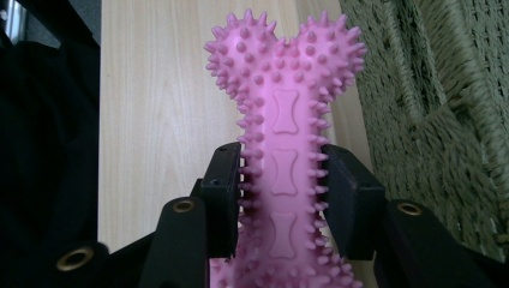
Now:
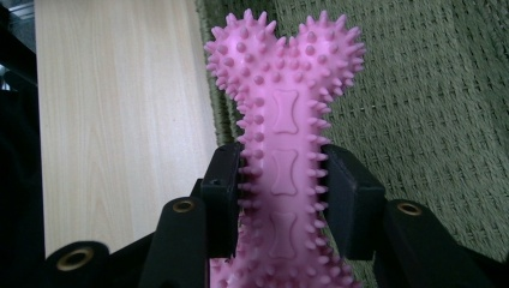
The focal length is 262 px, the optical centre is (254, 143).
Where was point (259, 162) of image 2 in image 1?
moved
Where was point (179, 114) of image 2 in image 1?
hidden
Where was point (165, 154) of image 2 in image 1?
hidden
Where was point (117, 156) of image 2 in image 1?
[196, 118]
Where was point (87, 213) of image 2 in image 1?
[153, 183]
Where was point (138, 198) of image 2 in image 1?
hidden
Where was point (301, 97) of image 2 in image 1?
moved
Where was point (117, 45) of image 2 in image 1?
out of view
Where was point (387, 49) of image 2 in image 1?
out of view
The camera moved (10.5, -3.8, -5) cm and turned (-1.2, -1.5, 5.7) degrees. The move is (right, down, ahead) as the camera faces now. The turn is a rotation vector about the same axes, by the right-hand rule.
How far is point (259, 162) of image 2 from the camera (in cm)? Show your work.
Same point in image 1: it moved, so can't triangulate
Depth by eye ≈ 7.9 cm
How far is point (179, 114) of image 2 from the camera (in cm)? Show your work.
Same point in image 1: hidden, so can't triangulate
Depth by eye ≈ 29.0 cm
